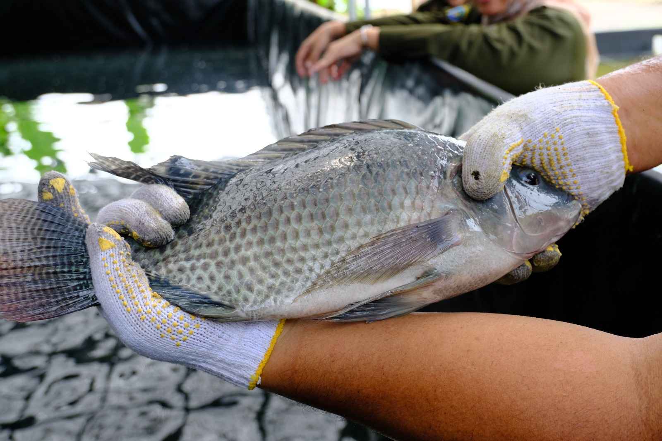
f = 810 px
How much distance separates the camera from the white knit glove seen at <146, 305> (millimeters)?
483 millimeters

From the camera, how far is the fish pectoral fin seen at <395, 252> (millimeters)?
476 millimeters

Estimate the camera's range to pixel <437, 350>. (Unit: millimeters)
478 millimeters

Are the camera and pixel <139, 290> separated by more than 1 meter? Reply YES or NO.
NO

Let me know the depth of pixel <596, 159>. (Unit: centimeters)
51.8 centimeters

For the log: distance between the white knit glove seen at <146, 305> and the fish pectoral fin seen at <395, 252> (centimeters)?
15.1 centimeters

